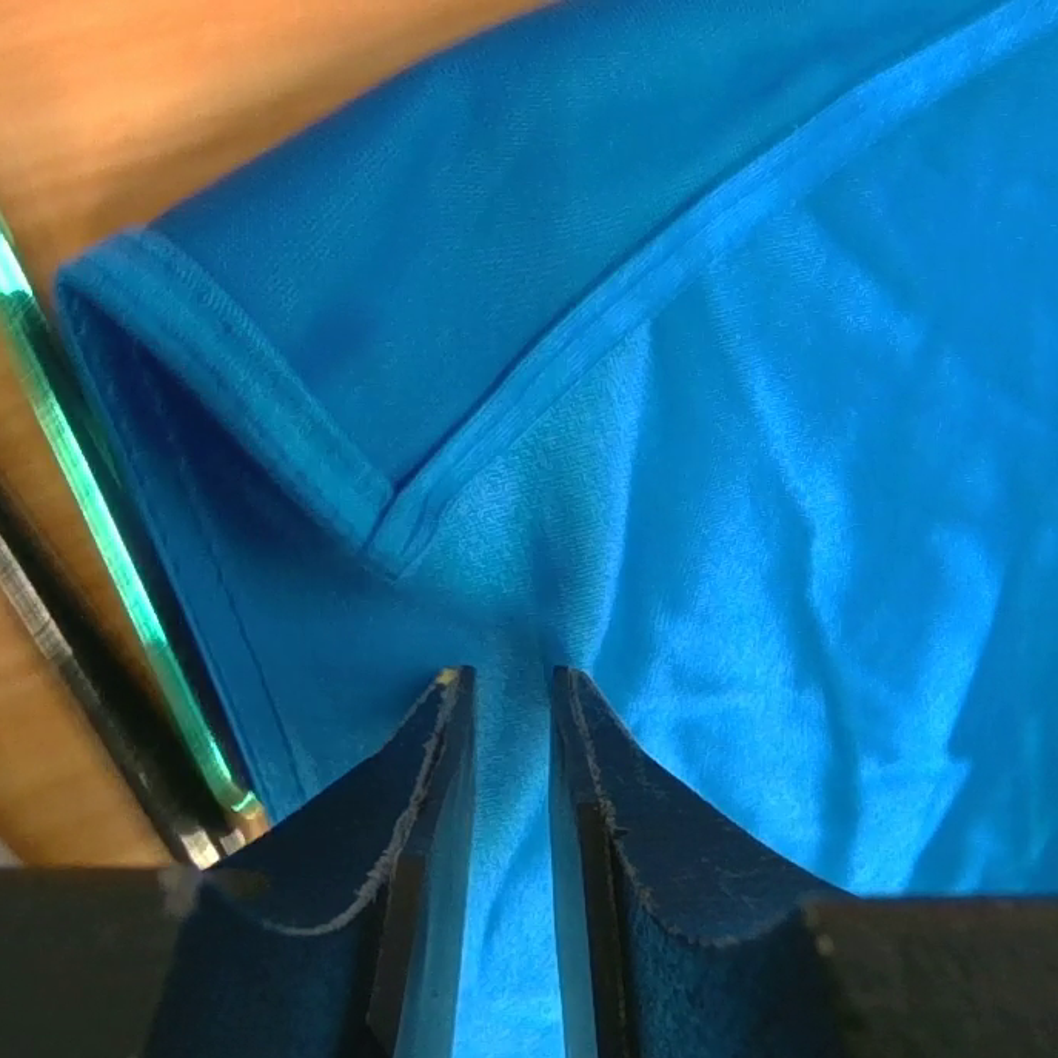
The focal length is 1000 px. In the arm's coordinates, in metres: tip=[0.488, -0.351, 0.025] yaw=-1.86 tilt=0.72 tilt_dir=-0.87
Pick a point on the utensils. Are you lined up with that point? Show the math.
Utensils: pixel (46, 367)
Spot straight below the gripper: (503, 684)
Error right in the image ≈ -0.057 m
Error up in the image ≈ 0.049 m
Image right, in the arm's axes = (cos(yaw), sin(yaw)) = (cos(-1.86), sin(-1.86)) = (-0.285, -0.958)
Image up, in the arm's axes = (-sin(yaw), cos(yaw)) = (0.958, -0.285)
Move = error right × image right + error up × image up = -0.057 × (-0.285, -0.958) + 0.049 × (0.958, -0.285) = (0.063, 0.041) m
New position = tip + move = (0.488, -0.351) + (0.063, 0.041) = (0.551, -0.310) m
Length of the move = √(0.063² + 0.041²) = 0.075 m
Lined up (within 0.02 m)? 0.075 ≥ 0.02, so no
